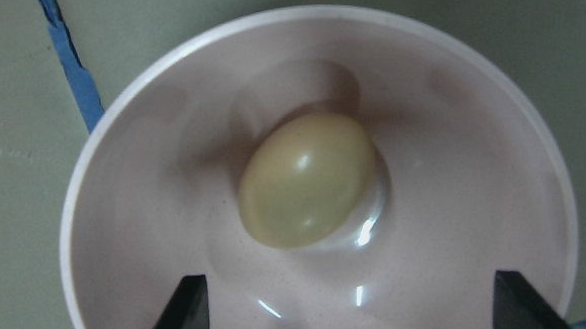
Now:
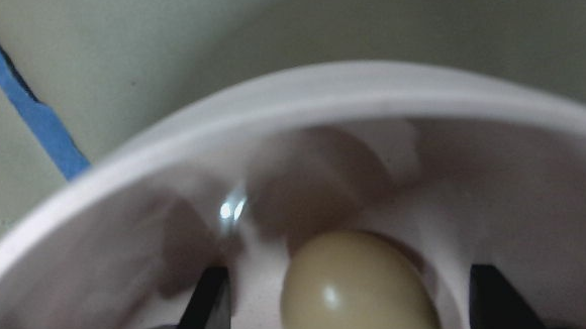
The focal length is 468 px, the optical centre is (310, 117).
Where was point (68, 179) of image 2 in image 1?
[89, 128]
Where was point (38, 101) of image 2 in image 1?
[82, 67]
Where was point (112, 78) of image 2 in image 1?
[141, 59]
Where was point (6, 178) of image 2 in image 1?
[42, 120]
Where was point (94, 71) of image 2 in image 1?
[129, 52]
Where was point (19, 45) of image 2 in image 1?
[79, 25]
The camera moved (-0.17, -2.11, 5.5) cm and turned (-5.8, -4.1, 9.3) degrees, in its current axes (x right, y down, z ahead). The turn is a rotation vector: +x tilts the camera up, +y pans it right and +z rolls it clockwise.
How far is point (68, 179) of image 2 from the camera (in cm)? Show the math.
In image 1: (89, 128)
Lens distortion: small
Corrected for the turn = (89, 128) rotated by (5.8, 4.1, -9.3) degrees = (129, 113)
Shift in y = 113 - 179 = -66 px
Pixels from centre = 113 - 117 = -4 px
Depth = (focal length · move down - pixels from centre · move ahead) / shift = (468 · (-2.11) - (-4) · 5.5) / (-66) = (-987.48 - (-22)) / (-66) = -965.48 / (-66) = 14.6 cm
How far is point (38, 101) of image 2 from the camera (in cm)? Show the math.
In image 1: (82, 67)
Lens distortion: small
Corrected for the turn = (82, 67) rotated by (5.8, 4.1, -9.3) degrees = (111, 55)
Shift in x = 111 - 38 = 73 px
Pixels from centre = 111 - 310 = -199 px
Depth = (focal length · move right - pixels from centre · move ahead) / shift = (468 · (-0.17) - (-199) · 5.5) / 73 = (-79.56 - (-1094.5)) / 73 = 1014.94 / 73 = 13.9 cm
